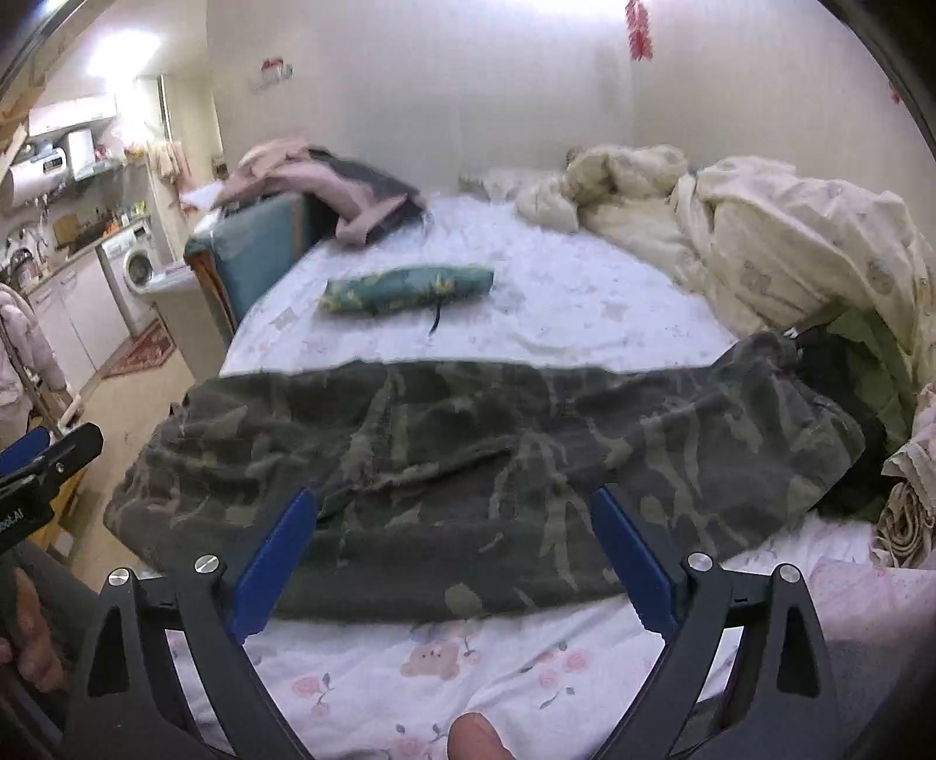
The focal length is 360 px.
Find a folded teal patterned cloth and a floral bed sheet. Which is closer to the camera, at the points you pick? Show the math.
Folded teal patterned cloth: at (410, 287), depth ≈ 59.9 cm
Floral bed sheet: at (527, 673), depth ≈ 19.3 cm
Compare the depths: 19.3 < 59.9
Answer: floral bed sheet
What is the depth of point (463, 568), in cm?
26.2
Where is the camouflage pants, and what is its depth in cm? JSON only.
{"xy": [468, 421], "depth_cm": 36.4}
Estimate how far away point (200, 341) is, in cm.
84.3
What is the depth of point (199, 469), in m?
0.326
